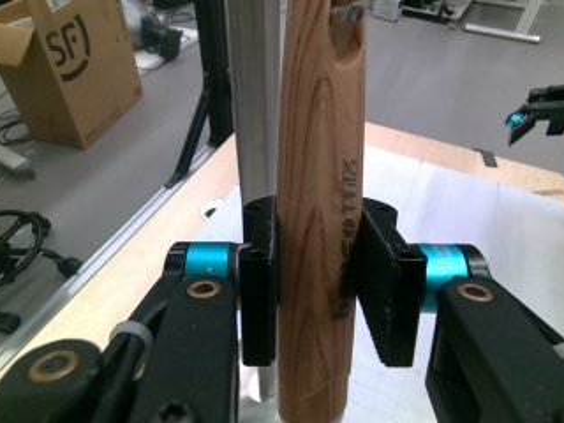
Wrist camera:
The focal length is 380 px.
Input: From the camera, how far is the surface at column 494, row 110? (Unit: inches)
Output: 76.3 inches or so.
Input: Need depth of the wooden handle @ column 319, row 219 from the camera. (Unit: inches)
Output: The wooden handle @ column 319, row 219 sits about 3.4 inches away.
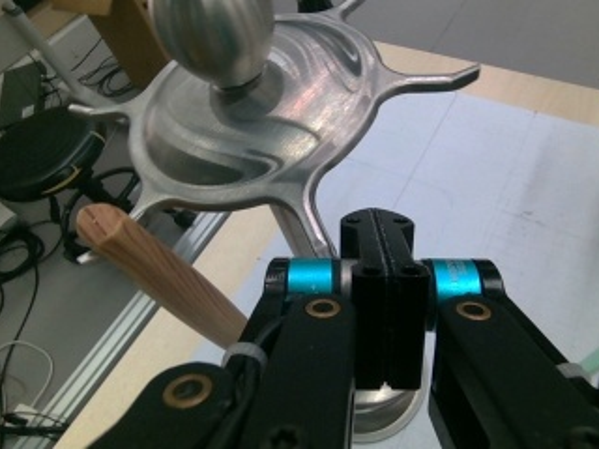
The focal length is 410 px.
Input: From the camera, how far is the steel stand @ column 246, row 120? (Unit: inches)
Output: 4.8 inches or so.
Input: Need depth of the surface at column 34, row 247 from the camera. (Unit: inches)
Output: The surface at column 34, row 247 sits about 58.5 inches away.
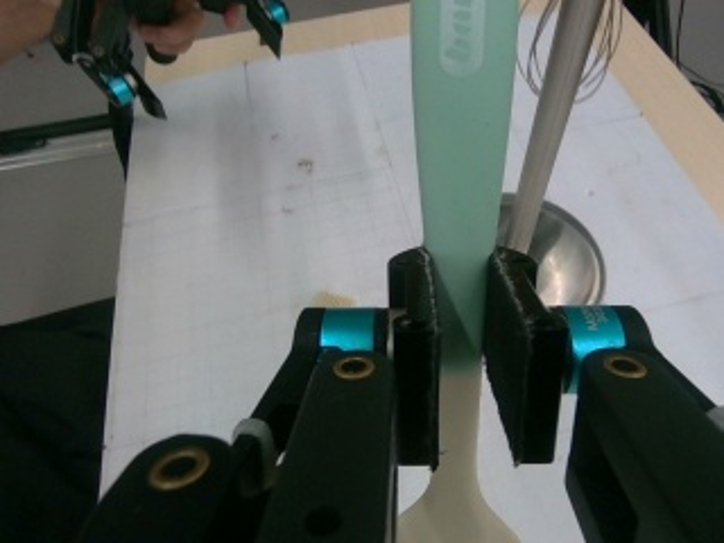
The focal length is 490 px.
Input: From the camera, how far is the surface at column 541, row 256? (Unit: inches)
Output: 14.9 inches or so.
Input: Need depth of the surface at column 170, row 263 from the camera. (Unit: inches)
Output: The surface at column 170, row 263 sits about 16.8 inches away.
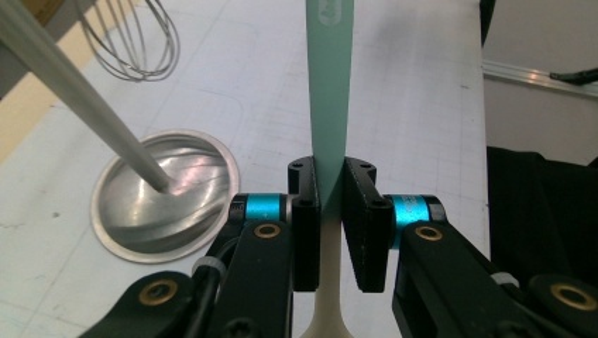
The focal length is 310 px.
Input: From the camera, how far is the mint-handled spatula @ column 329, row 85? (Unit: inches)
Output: 3.4 inches or so.
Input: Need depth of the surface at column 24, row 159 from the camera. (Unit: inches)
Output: The surface at column 24, row 159 sits about 13.0 inches away.
